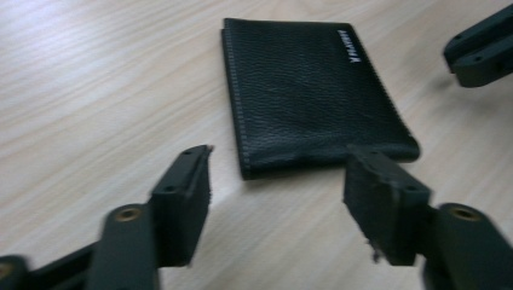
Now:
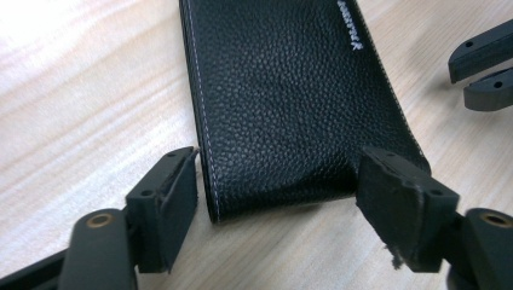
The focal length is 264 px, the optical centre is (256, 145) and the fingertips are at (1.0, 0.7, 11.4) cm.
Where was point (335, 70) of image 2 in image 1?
[337, 76]
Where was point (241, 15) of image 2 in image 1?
[265, 41]
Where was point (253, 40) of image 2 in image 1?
[274, 56]
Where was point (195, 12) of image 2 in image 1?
[232, 40]
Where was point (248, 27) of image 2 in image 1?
[270, 48]
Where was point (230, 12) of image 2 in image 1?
[257, 39]
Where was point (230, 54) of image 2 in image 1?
[257, 66]
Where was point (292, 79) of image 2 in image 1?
[303, 82]
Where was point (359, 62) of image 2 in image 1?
[357, 70]
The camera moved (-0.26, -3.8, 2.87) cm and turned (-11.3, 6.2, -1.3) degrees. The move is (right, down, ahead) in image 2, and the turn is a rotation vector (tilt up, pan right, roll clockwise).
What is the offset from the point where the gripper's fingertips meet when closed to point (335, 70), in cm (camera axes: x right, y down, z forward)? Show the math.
In image 1: (337, 76)
Lens distortion: small
With the camera's turn undone = (337, 76) rotated by (11.3, -6.2, 1.3) degrees = (313, 21)
Disparity in y = 21 - 70 = -49 px
Pixels from centre = 21 - 145 = -124 px
Depth = (focal length * move down - pixels from centre * move ahead) / disparity = (264 * (-3.8) - (-124) * 2.87) / (-49) = (-1003.2 - (-355.88)) / (-49) = -647.32 / (-49) = 13.2 cm
Right of the camera = (x - centre x) * depth / focal length = (335 - 256) * 13.2 / 264 = 3.9 cm
Down from the camera = (y - centre y) * depth / focal length = (70 - 145) * 13.2 / 264 = -3.8 cm
From the fingertips = (right, down, depth) - fingertips = (3.9, -3.8, 13.2) - (1.0, 0.7, 11.4) = (2.9, -4.5, 1.8) cm
Between the fingers? no
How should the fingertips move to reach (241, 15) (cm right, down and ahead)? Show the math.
In image 1: (265, 41)
Lens distortion: small
With the camera's turn undone = (265, 41) rotated by (11.3, -6.2, 1.3) degrees = (239, -26)
Disparity in y = -26 - 15 = -41 px
Pixels from centre = -26 - 145 = -171 px
Depth = (focal length * move down - pixels from centre * move ahead) / disparity = (264 * (-3.8) - (-171) * 2.87) / (-41) = (-1003.2 - (-490.77)) / (-41) = -512.43 / (-41) = 12.5 cm
Right of the camera = (x - centre x) * depth / focal length = (241 - 256) * 12.5 / 264 = -0.7 cm
Down from the camera = (y - centre y) * depth / focal length = (15 - 145) * 12.5 / 264 = -6.2 cm
From the fingertips = (right, down, depth) - fingertips = (-0.7, -6.2, 12.5) - (1.0, 0.7, 11.4) = (-1.7, -6.9, 1.1) cm
Between the fingers? no
